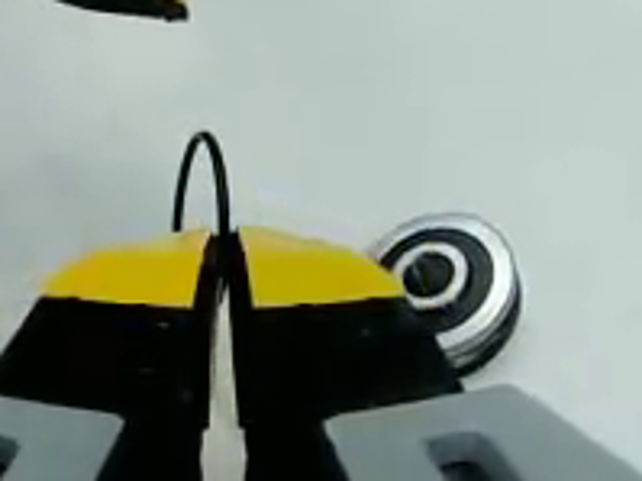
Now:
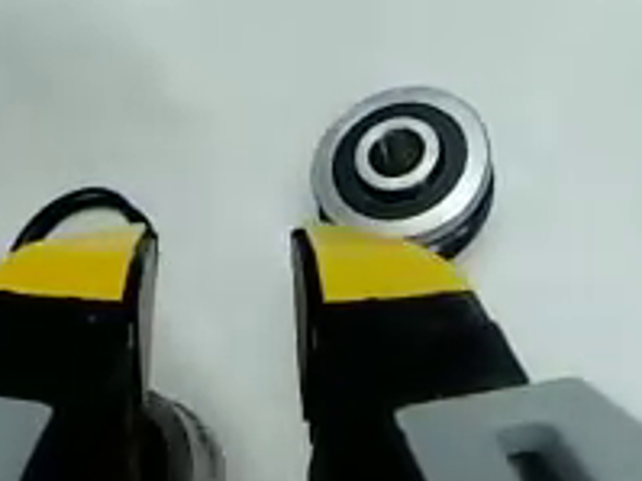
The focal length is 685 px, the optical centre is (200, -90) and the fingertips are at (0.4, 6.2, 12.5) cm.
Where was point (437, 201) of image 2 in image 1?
[467, 317]
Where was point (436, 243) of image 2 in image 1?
[468, 353]
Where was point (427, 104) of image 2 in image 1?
[456, 229]
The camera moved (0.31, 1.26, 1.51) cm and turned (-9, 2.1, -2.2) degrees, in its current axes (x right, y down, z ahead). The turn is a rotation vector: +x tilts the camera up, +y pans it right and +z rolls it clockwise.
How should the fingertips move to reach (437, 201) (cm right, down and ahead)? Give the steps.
Same point in image 1: (467, 317)
Lens distortion: too large to triangulate
Estimated depth ≈ 13.2 cm
Right of the camera ≈ 5.1 cm
Down from the camera ≈ 6.3 cm
From the fingertips = (right, down, depth) − fingertips = (5.1, 6.3, 13.2) − (0.4, 6.2, 12.5) = (4.7, 0.1, 0.7) cm
Between the fingers? maybe
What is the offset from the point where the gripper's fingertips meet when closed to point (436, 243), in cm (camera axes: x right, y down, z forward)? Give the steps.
Same point in image 1: (468, 353)
Lens distortion: too large to triangulate
Estimated depth ≈ 12.8 cm
Right of the camera ≈ 5.0 cm
Down from the camera ≈ 7.1 cm
From the fingertips = (right, down, depth) − fingertips = (5.0, 7.1, 12.8) − (0.4, 6.2, 12.5) = (4.6, 0.9, 0.3) cm
Between the fingers? maybe
